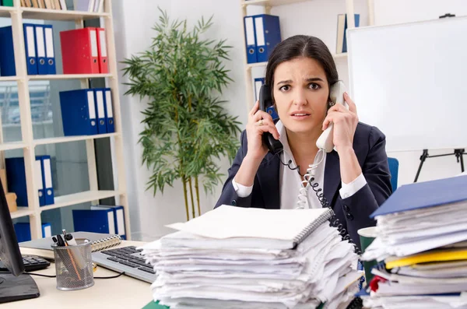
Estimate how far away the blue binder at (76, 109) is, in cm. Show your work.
Edge pixels: (76, 89), (81, 135)
Actual size ≈ 31.7 cm
Size in pixels = sqrt((81 - 76)^2 + (135 - 89)^2) = 46 px
Focal length ≈ 620 px
Distance = focal length * actual size / size in pixels = 620 * 31.7 / 46 = 427.3 cm
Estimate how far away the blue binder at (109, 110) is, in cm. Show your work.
Edge pixels: (106, 87), (111, 132)
Actual size ≈ 31.7 cm
Size in pixels = sqrt((111 - 106)^2 + (132 - 87)^2) = 45 px
Distance = focal length * actual size / size in pixels = 620 * 31.7 / 45 = 436.8 cm
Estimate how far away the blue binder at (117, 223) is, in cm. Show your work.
Edge pixels: (93, 205), (125, 239)
Actual size ≈ 33.5 cm
Size in pixels = sqrt((125 - 93)^2 + (239 - 205)^2) = 47 px
Distance = focal length * actual size / size in pixels = 620 * 33.5 / 47 = 441.9 cm
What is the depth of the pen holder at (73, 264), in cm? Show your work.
Edge pixels: (76, 239), (82, 289)
Actual size ≈ 12.2 cm
Size in pixels = sqrt((82 - 76)^2 + (289 - 239)^2) = 50 px
Distance = focal length * actual size / size in pixels = 620 * 12.2 / 50 = 151.3 cm
